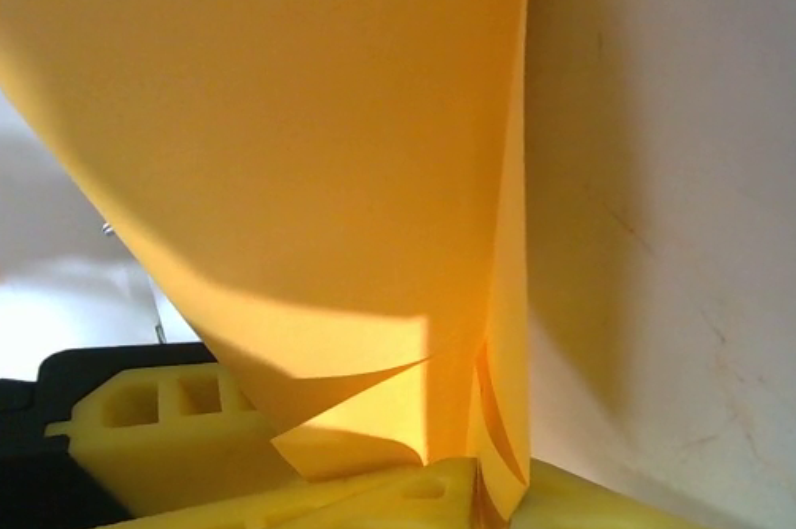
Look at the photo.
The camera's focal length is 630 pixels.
The remaining forward travel before the fingers are even with the orange-yellow paper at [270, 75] is 13 mm.
To center the orange-yellow paper on the tool axis, the gripper moves 28 mm to the left and 58 mm up.
